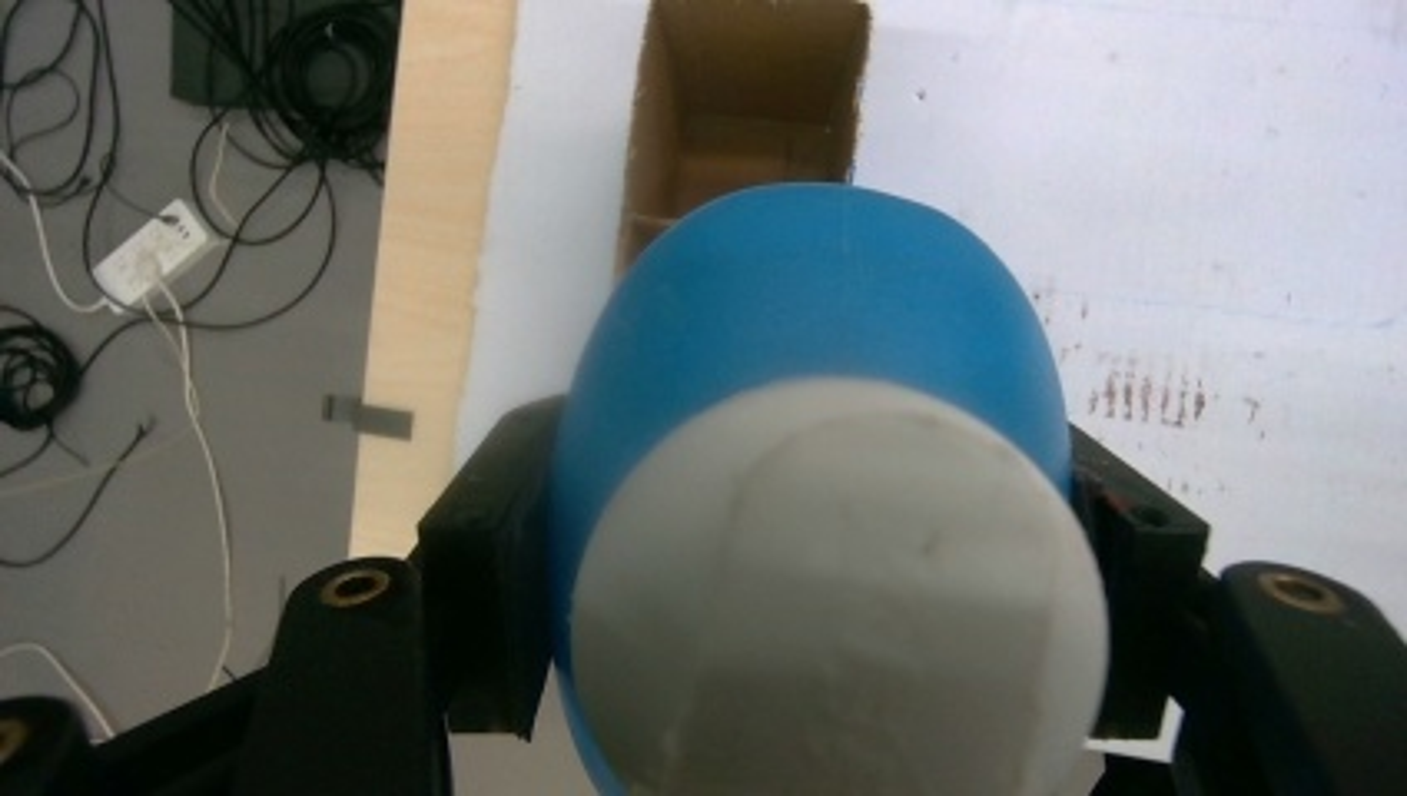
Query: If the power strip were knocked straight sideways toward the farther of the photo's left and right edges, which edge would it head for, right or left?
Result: right
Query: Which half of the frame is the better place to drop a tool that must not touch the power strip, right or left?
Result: right
